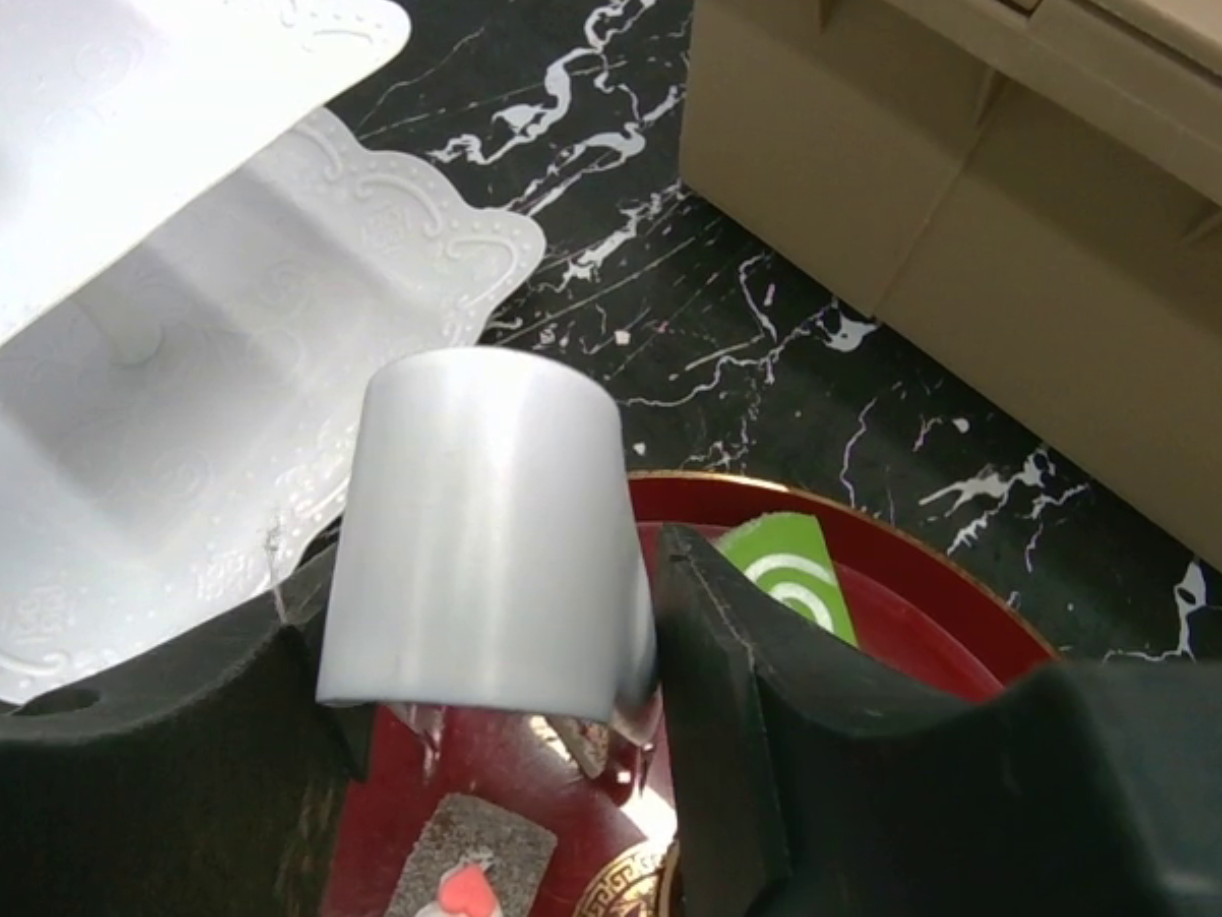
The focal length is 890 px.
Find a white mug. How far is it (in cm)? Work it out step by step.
Pixel: (491, 613)
Edge pixels: (485, 706), (528, 354)
Size in the image = √((528 − 485)² + (706 − 354)²) = 355 px
Actual size ≈ 4.2 cm
Distance from the camera = focal length × actual size / size in the image = 890 × 4.2 / 355 = 10.5 cm
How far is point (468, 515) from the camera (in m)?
0.10
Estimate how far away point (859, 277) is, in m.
0.34
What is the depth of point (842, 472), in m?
0.33
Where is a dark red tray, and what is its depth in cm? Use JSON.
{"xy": [940, 631], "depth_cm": 30.1}
